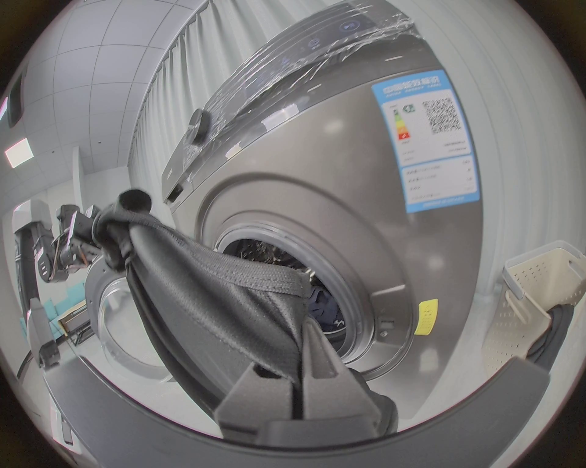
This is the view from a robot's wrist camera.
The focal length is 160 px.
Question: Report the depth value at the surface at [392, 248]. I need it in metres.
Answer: approximately 0.133 m

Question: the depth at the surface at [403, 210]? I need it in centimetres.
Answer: approximately 11.7 cm

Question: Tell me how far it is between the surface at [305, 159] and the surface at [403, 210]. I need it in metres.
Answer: approximately 0.101 m

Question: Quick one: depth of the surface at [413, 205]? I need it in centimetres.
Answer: approximately 11.1 cm

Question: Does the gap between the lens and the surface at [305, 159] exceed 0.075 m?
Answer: yep

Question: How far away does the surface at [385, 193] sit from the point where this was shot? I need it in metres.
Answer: approximately 0.120 m

